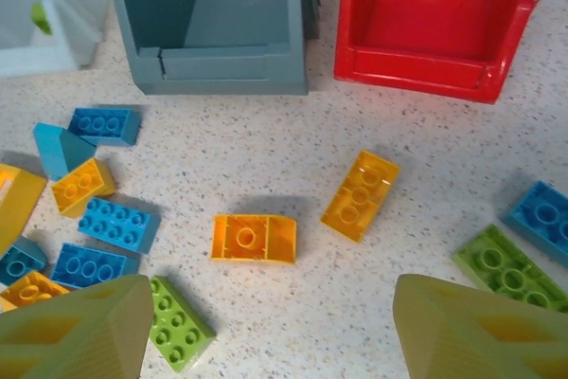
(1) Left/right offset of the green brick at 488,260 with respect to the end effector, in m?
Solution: 0.139 metres to the right
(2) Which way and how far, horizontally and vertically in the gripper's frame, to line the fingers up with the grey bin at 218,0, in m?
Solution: 0.055 metres to the left, then 0.046 metres up
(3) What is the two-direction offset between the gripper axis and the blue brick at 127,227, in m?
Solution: 0.117 metres to the left, then 0.116 metres down
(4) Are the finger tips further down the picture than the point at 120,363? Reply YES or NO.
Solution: NO
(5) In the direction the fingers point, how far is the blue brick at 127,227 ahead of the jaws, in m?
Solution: 0.178 metres
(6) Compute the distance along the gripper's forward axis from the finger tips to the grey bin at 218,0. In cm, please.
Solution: 36.0 centimetres
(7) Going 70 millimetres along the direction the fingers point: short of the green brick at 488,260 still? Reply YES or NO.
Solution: YES
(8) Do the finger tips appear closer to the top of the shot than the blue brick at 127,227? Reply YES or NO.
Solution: NO
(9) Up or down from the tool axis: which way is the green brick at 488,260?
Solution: down
